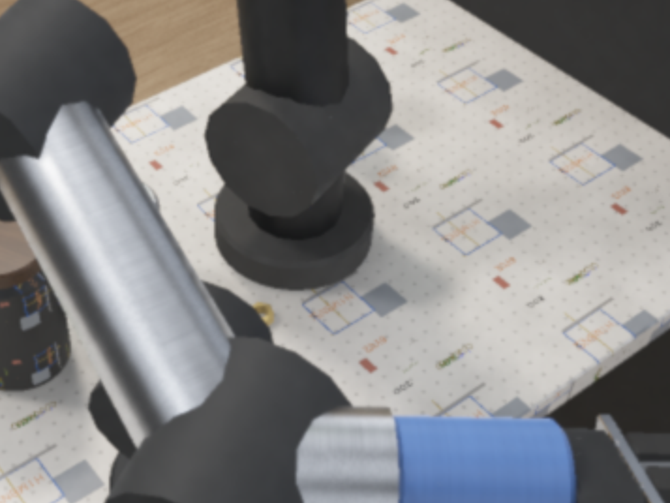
In this picture, how far from the camera is the surface at 610,216, in centimetres? Answer: The distance from the camera to the surface at 610,216 comes out to 104.9 cm.
Please report the distance between the lens and the jar at pixel 4,304. Answer in centimetres. Answer: The jar at pixel 4,304 sits 78.2 cm from the camera.
How far does the camera sit from the surface at 289,190, in centimetres? Answer: Along the camera's viewing axis, the surface at 289,190 is 87.7 cm out.
For this image, determine the depth of the surface at 17,353. Answer in centimetres. Answer: In this image, the depth of the surface at 17,353 is roughly 82.2 cm.
how far between the jar at pixel 4,304 and the surface at 522,177
Answer in centimetres. Answer: The estimated distance from the surface at 522,177 to the jar at pixel 4,304 is 51.8 cm.
